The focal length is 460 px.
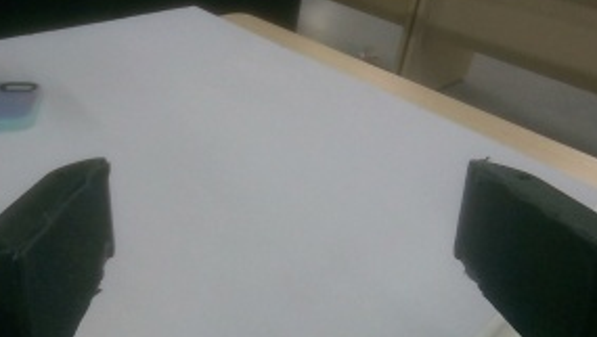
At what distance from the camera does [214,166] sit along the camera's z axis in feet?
1.153

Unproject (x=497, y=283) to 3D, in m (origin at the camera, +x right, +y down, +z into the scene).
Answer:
(0.038, 0.022, 0.092)

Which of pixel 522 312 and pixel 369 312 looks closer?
pixel 522 312

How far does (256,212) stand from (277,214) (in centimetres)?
1.4

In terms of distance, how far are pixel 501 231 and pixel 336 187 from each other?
0.260 metres

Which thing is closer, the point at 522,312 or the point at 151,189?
the point at 522,312

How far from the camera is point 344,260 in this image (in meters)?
0.288

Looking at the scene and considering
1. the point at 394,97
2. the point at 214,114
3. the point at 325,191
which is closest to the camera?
the point at 325,191

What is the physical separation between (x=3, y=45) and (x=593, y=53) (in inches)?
61.89

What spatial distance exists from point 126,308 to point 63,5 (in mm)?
1038

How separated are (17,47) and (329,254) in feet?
1.451

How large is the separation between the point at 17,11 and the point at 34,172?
0.829m

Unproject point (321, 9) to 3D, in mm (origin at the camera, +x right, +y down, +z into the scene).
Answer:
(136, -989, 2825)

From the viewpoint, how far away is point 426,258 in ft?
0.983

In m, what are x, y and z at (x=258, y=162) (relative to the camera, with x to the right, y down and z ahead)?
(-0.033, -0.005, 0.365)

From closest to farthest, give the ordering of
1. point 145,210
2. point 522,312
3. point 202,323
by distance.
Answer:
1. point 522,312
2. point 202,323
3. point 145,210

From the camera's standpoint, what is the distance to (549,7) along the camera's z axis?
1.481 meters

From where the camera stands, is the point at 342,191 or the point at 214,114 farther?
the point at 214,114

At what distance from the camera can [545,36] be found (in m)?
1.523

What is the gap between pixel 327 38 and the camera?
2545mm

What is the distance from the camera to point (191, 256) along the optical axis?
27.2cm

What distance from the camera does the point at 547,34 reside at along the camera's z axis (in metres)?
1.514

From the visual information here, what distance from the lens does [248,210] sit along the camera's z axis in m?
0.315
